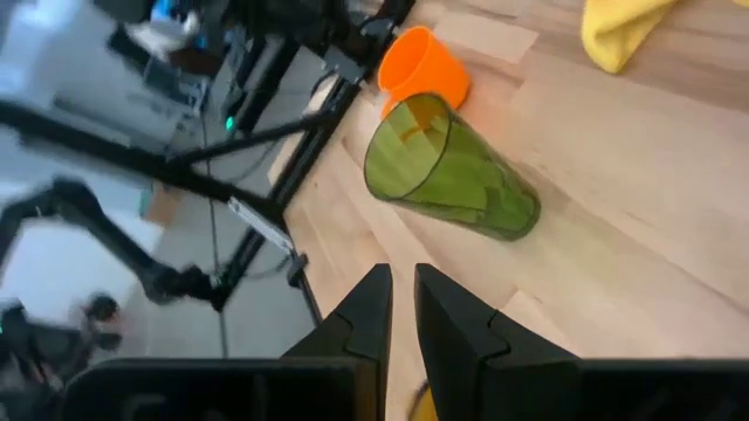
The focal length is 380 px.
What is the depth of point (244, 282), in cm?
82.7
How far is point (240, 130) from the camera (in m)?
1.067
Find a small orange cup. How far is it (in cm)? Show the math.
Position in the image: (423, 69)
Edge pixels: (378, 75), (461, 64)
Span in the image = √((461 − 378)² + (75 − 64)²) = 84 px
Actual span ≈ 10.4 cm
Distance from the camera = focal length × actual span / span in the image = 380 × 10.4 / 84 = 47.0 cm
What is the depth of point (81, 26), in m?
4.185
